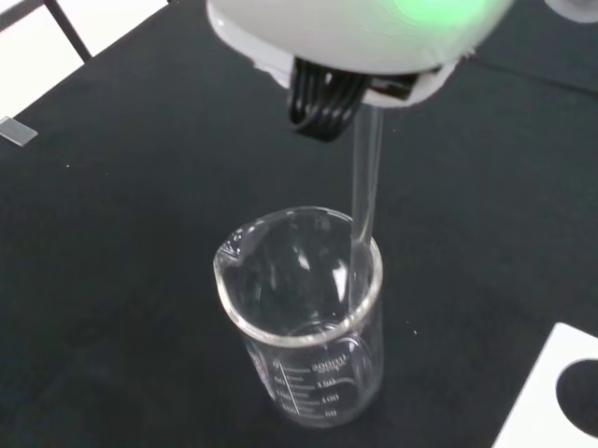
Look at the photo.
Q1. Depth estimate for the spot at (511, 269), please.
(a) 13 in (b) 44 in (c) 7 in (d) 24 in
A1. (a) 13 in

Q2. How far from the camera would you say the spot at (86, 226) is?
(a) 16 in (b) 29 in
A2. (a) 16 in

Q3. distance from camera to the spot at (242, 164)?
(a) 5 in (b) 9 in (c) 16 in
A3. (c) 16 in

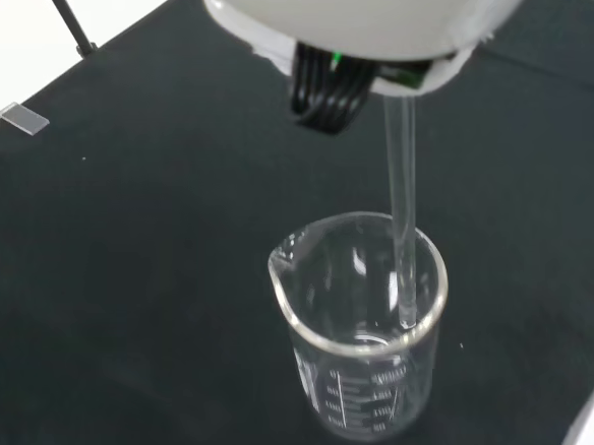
Q4. Depth estimate for the spot at (424, 122), please.
(a) 10 in (b) 17 in
A4. (b) 17 in

Q5. How far from the camera would you say the spot at (190, 32) is?
(a) 21 in (b) 14 in
A5. (a) 21 in

Q6. distance from camera to the spot at (101, 29)?
(a) 134 in (b) 69 in (c) 36 in (d) 260 in
A6. (b) 69 in

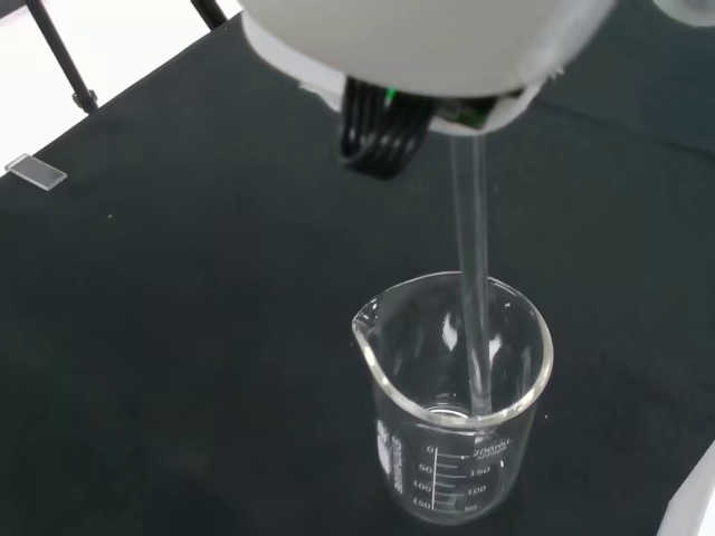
Q7. Depth estimate for the spot at (540, 122), please.
(a) 4 in (b) 9 in (c) 2 in (d) 19 in
A7. (d) 19 in

Q8. How far from the camera would you say the spot at (285, 361) is?
(a) 14 in (b) 63 in (c) 30 in
A8. (a) 14 in

Q9. distance from camera to the spot at (402, 344)?
(a) 5 in (b) 11 in
A9. (b) 11 in

